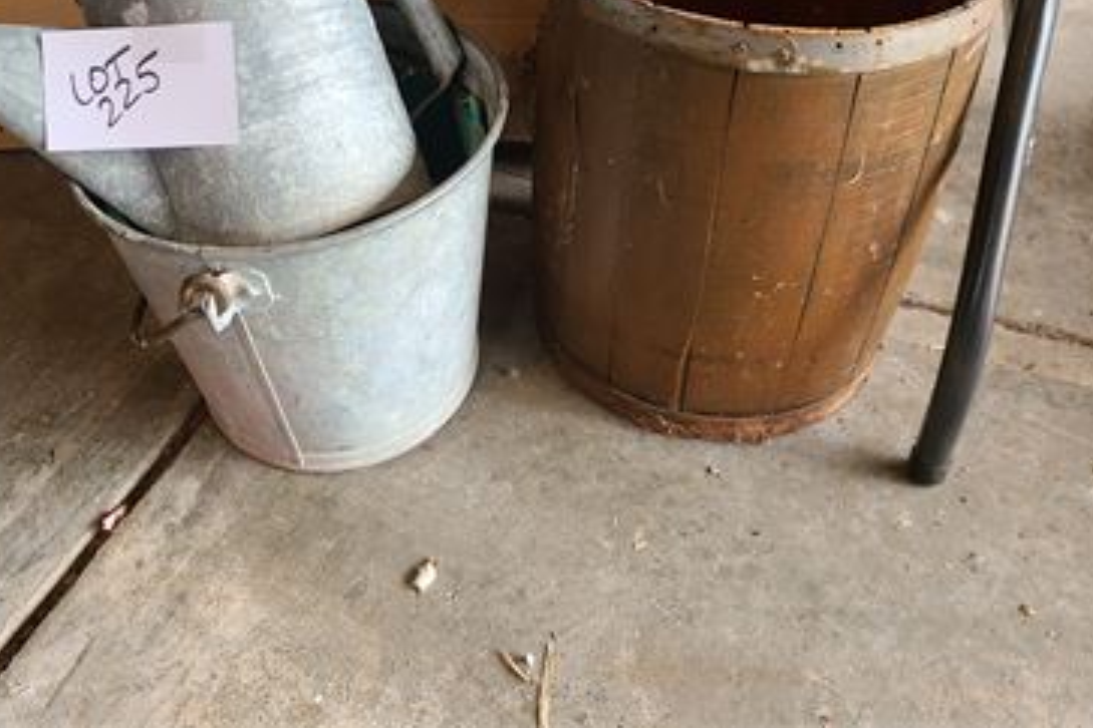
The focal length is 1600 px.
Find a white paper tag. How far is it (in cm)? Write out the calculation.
Position in the image: (140, 88)
Opposite edges: (46, 91), (236, 82)
Apparent size = sqrt((236 - 46)^2 + (91 - 82)^2) = 190 px
Real size ≈ 13.8 cm
Depth = focal length * real size / apparent size = 1600 * 13.8 / 190 = 116.2 cm
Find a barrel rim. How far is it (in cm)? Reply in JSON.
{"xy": [775, 37], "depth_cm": 114.3}
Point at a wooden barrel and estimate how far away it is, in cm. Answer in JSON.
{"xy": [748, 133], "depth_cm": 119.6}
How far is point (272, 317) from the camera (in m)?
1.241
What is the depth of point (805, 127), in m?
1.187
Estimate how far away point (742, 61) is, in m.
1.158
